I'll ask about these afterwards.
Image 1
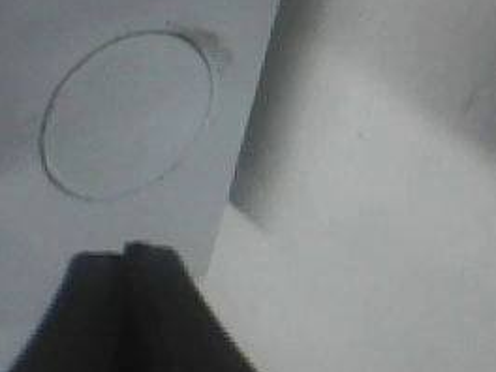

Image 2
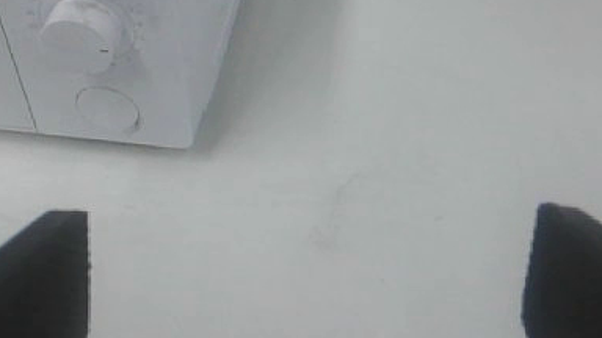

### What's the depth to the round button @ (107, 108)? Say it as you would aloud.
Four hundred twenty-nine millimetres.

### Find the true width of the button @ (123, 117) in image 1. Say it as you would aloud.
Thirty-four millimetres.

